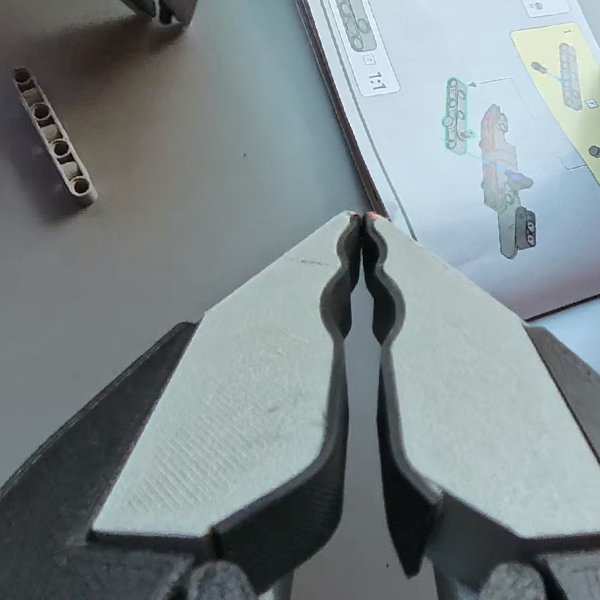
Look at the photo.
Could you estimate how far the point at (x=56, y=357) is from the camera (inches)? about 7.8 in
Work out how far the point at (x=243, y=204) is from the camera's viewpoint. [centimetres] about 21.3 cm
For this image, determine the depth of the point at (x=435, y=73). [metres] about 0.225 m
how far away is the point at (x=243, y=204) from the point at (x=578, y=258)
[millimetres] about 126 mm
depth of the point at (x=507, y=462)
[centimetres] about 7.1 cm
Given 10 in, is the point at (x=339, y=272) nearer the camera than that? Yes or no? yes
